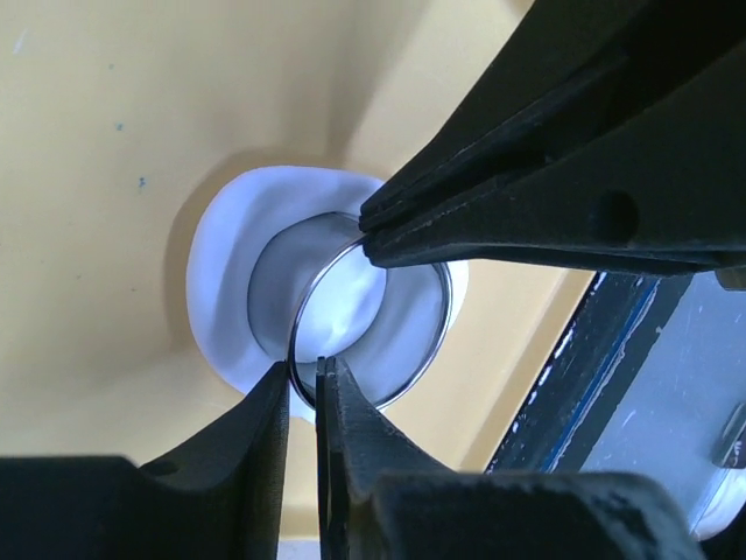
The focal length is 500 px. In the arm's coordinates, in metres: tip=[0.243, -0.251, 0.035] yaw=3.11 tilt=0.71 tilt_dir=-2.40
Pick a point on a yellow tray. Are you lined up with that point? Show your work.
Yellow tray: pixel (53, 123)
Spot straight below the gripper: (297, 354)
Error right in the picture ≈ -0.055 m
Error up in the picture ≈ 0.068 m
Picture right, in the arm's axes = (cos(yaw), sin(yaw)) = (cos(3.11), sin(3.11)) = (-1.000, 0.032)
Picture up, in the arm's axes = (-sin(yaw), cos(yaw)) = (-0.032, -1.000)
Move = error right × picture right + error up × picture up = -0.055 × (-1.000, 0.032) + 0.068 × (-0.032, -1.000) = (0.053, -0.070) m
Goal = tip + move = (0.243, -0.251) + (0.053, -0.070) = (0.296, -0.321) m
Length of the move = √(0.053² + (-0.070)²) = 0.088 m
Lined up (within 0.02 m)? 0.088 ≥ 0.02, so no
